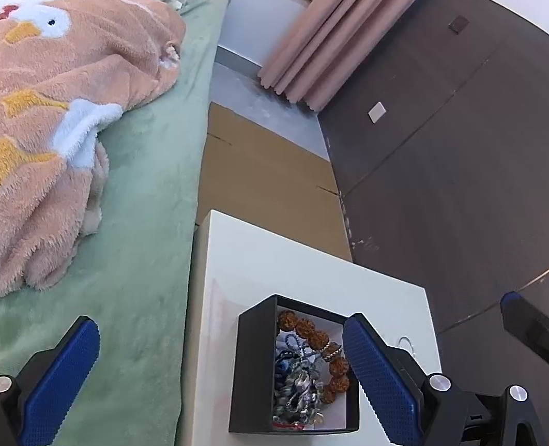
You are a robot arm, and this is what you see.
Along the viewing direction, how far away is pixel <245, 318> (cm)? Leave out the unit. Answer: 28.8
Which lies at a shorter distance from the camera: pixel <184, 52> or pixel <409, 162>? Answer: pixel <184, 52>
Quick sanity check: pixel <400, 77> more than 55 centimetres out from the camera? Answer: yes
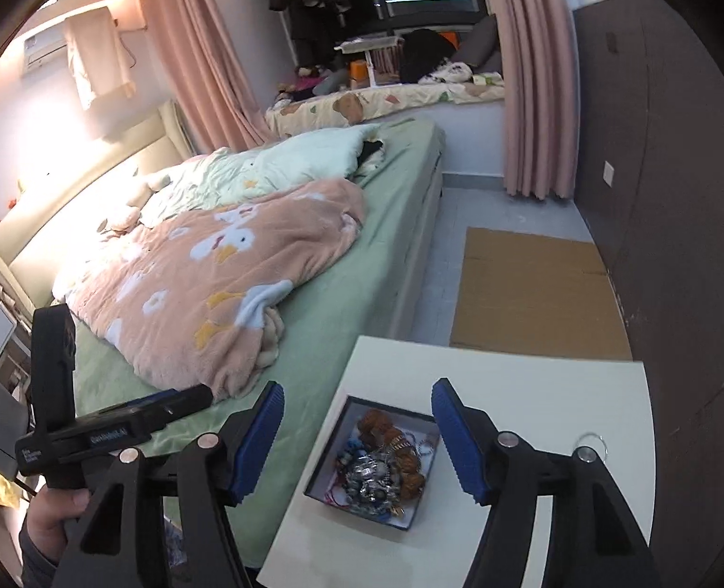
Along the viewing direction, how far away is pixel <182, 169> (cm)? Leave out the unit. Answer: 126.9
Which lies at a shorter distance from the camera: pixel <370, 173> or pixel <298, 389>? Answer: pixel <298, 389>
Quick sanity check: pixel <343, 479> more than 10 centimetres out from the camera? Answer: yes
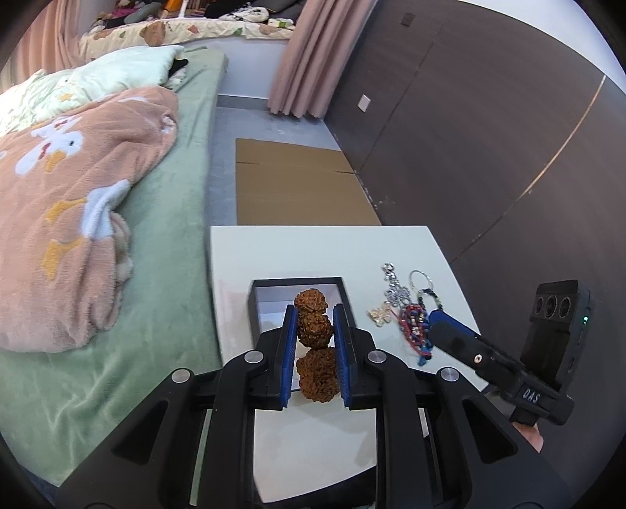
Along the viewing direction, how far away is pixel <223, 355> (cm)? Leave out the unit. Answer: 23.6
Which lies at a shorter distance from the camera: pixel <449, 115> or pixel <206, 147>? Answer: pixel <206, 147>
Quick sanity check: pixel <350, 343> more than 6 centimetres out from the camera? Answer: yes
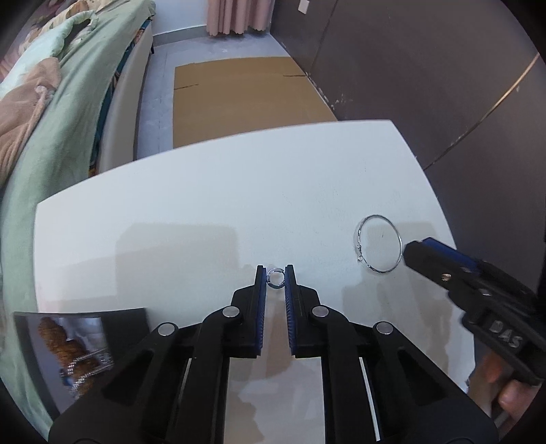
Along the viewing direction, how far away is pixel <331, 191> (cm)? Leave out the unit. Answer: 17.2
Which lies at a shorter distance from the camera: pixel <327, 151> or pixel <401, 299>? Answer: pixel <401, 299>
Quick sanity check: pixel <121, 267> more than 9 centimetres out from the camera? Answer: yes
